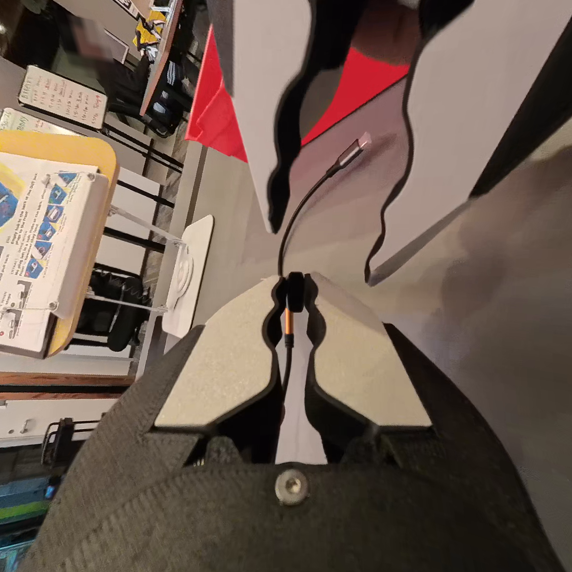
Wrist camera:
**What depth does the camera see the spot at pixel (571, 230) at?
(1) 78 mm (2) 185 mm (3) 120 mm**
3

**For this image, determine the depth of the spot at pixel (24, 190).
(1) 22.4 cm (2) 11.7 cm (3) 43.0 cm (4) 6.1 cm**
3

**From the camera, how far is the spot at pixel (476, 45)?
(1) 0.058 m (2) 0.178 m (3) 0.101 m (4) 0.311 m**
1

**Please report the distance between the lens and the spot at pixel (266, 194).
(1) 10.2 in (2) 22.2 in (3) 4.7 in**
3

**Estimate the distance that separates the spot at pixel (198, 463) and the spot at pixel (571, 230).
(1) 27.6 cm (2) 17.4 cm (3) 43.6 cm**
2

